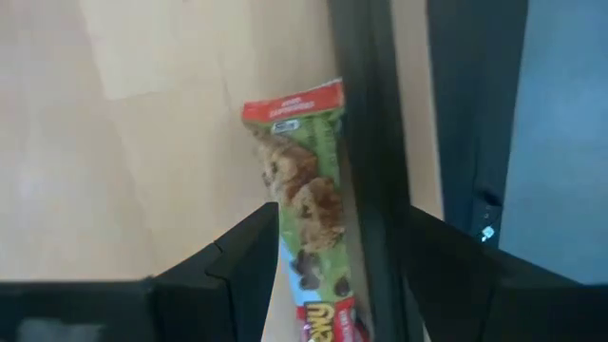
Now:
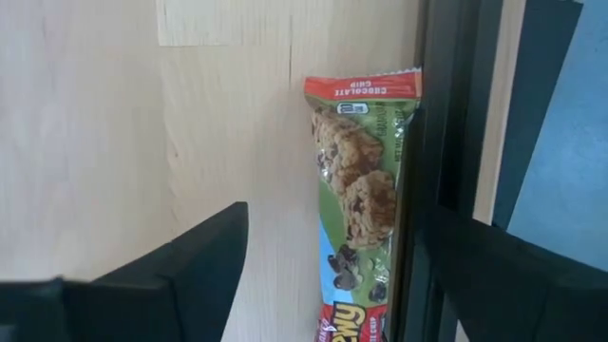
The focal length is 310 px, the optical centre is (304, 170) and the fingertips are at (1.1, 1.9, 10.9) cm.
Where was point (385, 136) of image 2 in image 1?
[317, 146]
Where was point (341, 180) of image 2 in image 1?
[286, 193]
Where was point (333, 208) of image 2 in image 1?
[286, 219]
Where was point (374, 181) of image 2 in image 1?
[316, 188]
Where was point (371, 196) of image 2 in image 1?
[316, 201]
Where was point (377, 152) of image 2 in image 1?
[313, 162]
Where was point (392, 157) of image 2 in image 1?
[328, 163]
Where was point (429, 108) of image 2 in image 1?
[353, 112]
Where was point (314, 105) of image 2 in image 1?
[252, 130]
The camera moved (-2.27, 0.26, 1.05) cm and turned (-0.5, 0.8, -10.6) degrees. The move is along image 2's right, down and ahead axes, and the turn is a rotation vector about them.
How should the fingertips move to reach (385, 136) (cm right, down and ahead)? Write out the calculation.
In image 1: (317, 146)
Lens distortion: small
Without the rotation = (317, 146) rotated by (0.5, -0.8, 10.6) degrees = (317, 146)
Shift in x = 317 - 385 = -68 px
Pixels from centre = 317 - 304 = 13 px
Depth = (focal length × move right - pixels from centre × move ahead) / shift = (310 × (-2.27) - 13 × 1.05) / (-68) = (-703.7 - 13.65) / (-68) = -717.35 / (-68) = 10.5 cm
Right of the camera = (x - centre x) × depth / focal length = (385 - 304) × 10.5 / 310 = 2.7 cm
Down from the camera = (y - centre y) × depth / focal length = (136 - 170) × 10.5 / 310 = -1.2 cm
Offset = (right, down, depth) - fingertips = (2.7, -1.2, 10.5) - (1.1, 1.9, 10.9) = (1.6, -3.1, -0.4) cm
Between the fingers? no
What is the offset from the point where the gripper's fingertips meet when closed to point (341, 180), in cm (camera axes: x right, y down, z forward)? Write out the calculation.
In image 1: (286, 193)
Lens distortion: small
Without the rotation = (286, 193) rotated by (0.5, -0.8, 10.6) degrees = (278, 186)
Shift in x = 278 - 341 = -63 px
Pixels from centre = 278 - 304 = -26 px
Depth = (focal length × move right - pixels from centre × move ahead) / shift = (310 × (-2.27) - (-26) × 1.05) / (-63) = (-703.7 - (-27.3)) / (-63) = -676.4 / (-63) = 10.7 cm
Right of the camera = (x - centre x) × depth / focal length = (341 - 304) × 10.7 / 310 = 1.3 cm
Down from the camera = (y - centre y) × depth / focal length = (180 - 170) × 10.7 / 310 = 0.3 cm
Offset = (right, down, depth) - fingertips = (1.3, 0.3, 10.7) - (1.1, 1.9, 10.9) = (0.2, -1.6, -0.2) cm
Between the fingers? maybe
